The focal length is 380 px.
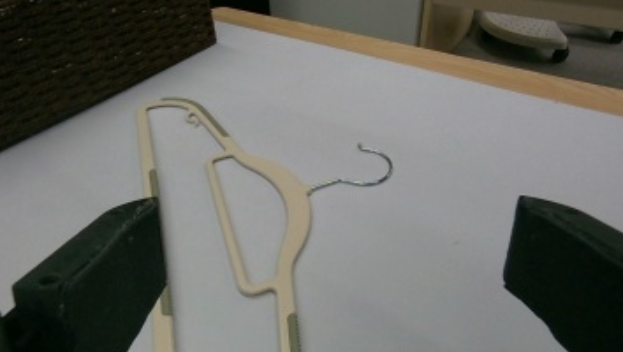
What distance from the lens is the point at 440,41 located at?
5.455 feet

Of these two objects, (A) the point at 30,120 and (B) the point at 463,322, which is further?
(A) the point at 30,120

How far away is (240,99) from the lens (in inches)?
16.89

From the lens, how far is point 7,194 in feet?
1.084

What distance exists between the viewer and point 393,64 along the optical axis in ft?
1.531

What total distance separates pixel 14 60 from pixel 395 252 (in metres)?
0.394

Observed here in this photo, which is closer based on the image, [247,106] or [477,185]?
[477,185]

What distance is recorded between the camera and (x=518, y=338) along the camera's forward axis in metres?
0.212

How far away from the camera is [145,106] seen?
42.6 centimetres

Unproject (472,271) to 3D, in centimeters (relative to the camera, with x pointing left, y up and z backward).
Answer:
(-10.3, -6.2, -24.6)

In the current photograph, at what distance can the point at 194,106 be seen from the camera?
41.9 cm

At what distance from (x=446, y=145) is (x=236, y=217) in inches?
7.61

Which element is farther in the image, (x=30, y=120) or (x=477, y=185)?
(x=30, y=120)

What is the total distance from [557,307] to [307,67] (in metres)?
0.429

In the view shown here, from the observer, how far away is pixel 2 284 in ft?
0.850

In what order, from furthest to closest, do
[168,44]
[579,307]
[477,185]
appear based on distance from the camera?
[168,44] → [477,185] → [579,307]

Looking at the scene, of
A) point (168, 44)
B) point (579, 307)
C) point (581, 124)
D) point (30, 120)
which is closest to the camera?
point (579, 307)

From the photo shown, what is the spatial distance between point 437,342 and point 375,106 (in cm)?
24.8

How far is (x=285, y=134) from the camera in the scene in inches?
14.64

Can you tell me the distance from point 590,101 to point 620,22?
40.42 inches

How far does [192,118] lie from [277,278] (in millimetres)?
228

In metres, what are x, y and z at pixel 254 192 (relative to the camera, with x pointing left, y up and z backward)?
(0.047, -0.014, -0.314)

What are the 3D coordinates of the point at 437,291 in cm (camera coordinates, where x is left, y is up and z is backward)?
(-7.8, -7.2, -23.7)
